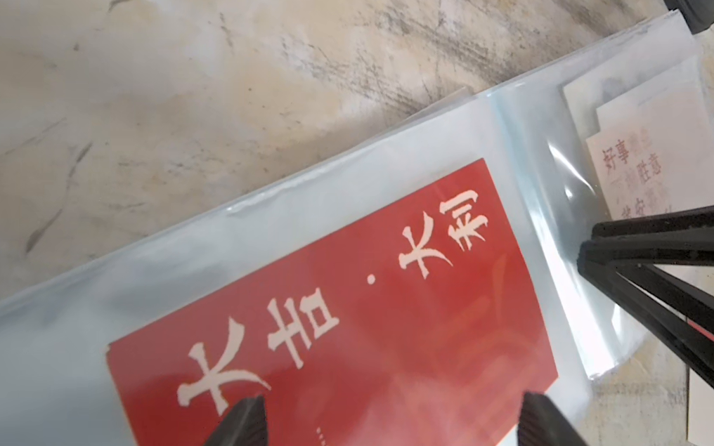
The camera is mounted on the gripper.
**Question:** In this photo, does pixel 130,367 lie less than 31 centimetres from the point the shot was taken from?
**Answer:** Yes

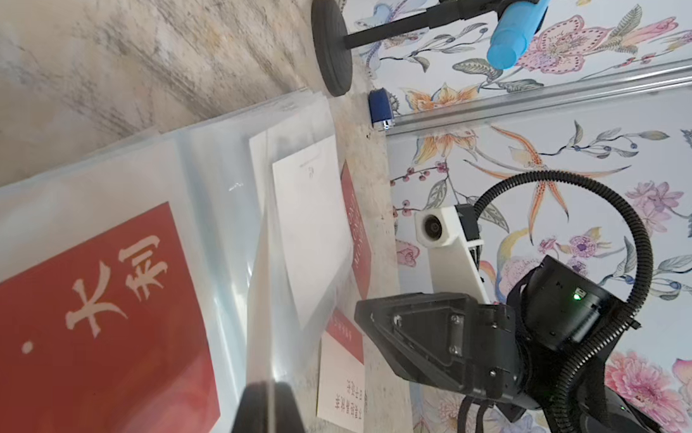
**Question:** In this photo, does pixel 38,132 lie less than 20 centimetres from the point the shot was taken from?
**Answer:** Yes

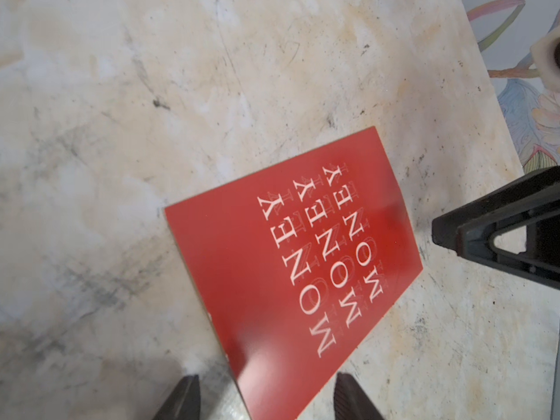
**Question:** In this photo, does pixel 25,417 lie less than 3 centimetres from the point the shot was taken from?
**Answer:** No

